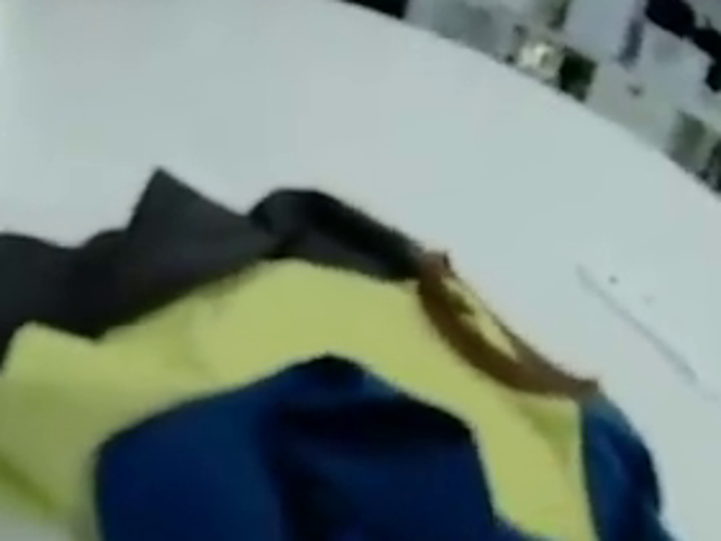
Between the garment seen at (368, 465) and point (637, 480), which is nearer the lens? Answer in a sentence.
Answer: I'd say the garment seen at (368, 465).
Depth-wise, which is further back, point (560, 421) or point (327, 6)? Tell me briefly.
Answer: Point (327, 6), by depth.
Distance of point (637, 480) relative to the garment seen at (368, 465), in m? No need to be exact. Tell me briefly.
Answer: About 0.18m.
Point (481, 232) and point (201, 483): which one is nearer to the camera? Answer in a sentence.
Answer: Pretty sure it's point (201, 483).
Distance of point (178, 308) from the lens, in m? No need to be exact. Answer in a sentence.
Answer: The camera is 0.26m from point (178, 308).
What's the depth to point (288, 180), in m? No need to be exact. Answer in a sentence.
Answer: The depth is 0.41m.
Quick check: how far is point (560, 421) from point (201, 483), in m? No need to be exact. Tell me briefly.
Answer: Approximately 0.19m.
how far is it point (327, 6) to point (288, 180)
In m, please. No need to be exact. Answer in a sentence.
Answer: It comes to 0.99m.
